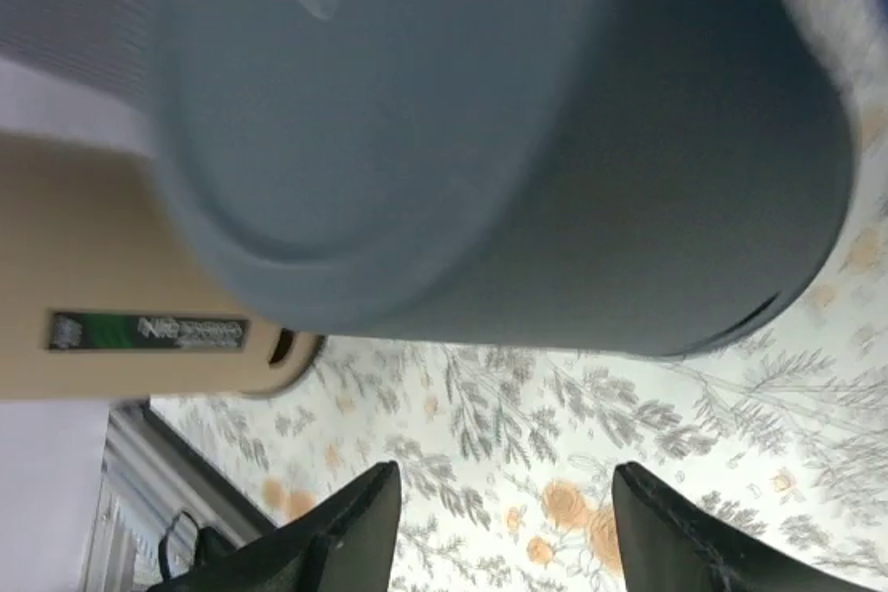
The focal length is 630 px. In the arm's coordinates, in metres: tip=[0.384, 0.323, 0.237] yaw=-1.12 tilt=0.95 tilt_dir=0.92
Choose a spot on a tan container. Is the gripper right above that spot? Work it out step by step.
Tan container: at (104, 308)
Going straight down, the gripper lands at: (730, 399)
Error right in the image ≈ -0.321 m
Error up in the image ≈ 0.053 m
Image right, in the arm's axes = (cos(yaw), sin(yaw)) = (cos(-1.12), sin(-1.12)) = (0.436, -0.900)
Image up, in the arm's axes = (-sin(yaw), cos(yaw)) = (0.900, 0.436)
Move = error right · image right + error up · image up = -0.321 · (0.436, -0.900) + 0.053 · (0.900, 0.436) = (-0.092, 0.312) m
Goal = tip + move = (0.384, 0.323) + (-0.092, 0.312) = (0.292, 0.635) m
Length of the move = √((-0.092)² + 0.312²) = 0.325 m
Lined up (within 0.02 m)? 0.325 ≥ 0.02, so no
